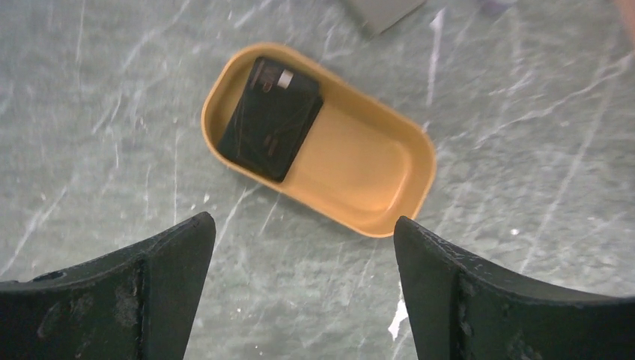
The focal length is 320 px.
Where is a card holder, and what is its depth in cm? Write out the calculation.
Position in the image: (281, 101)
Opposite edges: (238, 103), (305, 135)
Apparent span = √((305 - 238)² + (135 - 103)²) = 74 px
True span ≈ 6.0 cm
Depth = focal length × true span / apparent span = 320 × 6.0 / 74 = 25.9 cm
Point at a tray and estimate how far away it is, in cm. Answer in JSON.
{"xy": [360, 176], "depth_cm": 30.1}
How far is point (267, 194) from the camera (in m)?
0.289
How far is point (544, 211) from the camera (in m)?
0.341
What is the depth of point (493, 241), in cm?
33.0
